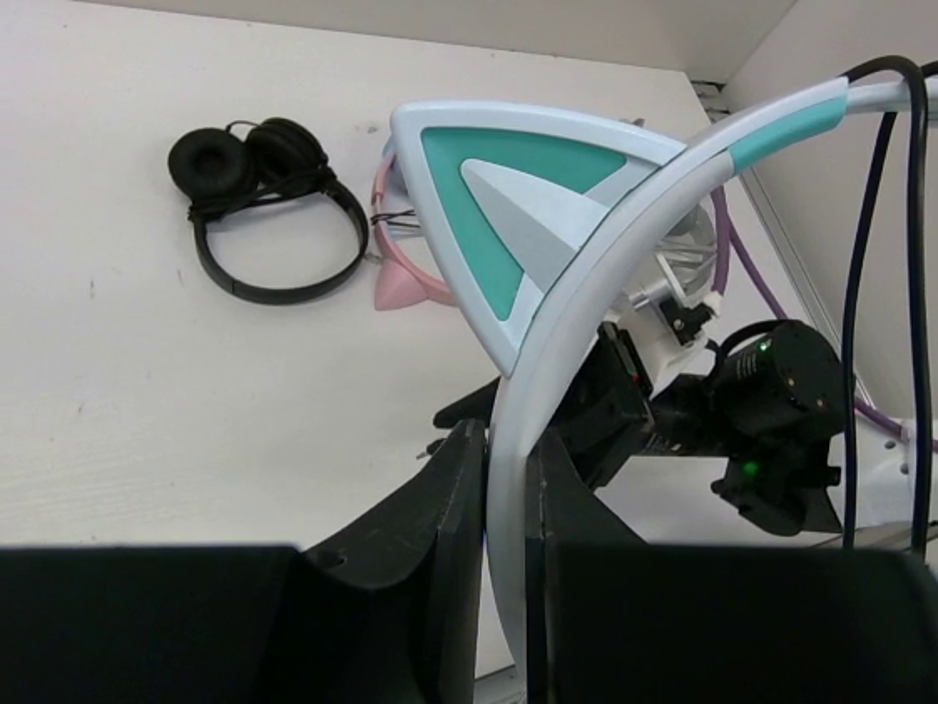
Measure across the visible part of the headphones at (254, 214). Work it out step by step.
True size: about 13.9 cm
Edges: (194, 235), (342, 184)
Size in pixels = sqrt((342 - 194)^2 + (235 - 184)^2) = 157 px
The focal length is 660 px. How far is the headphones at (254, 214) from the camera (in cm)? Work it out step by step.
Depth = focal length * true size / size in pixels = 660 * 13.9 / 157 = 58.4 cm
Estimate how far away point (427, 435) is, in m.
0.582
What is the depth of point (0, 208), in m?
0.518
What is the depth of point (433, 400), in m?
0.599
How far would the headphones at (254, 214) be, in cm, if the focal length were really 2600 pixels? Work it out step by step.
Depth = focal length * true size / size in pixels = 2600 * 13.9 / 157 = 230.2 cm
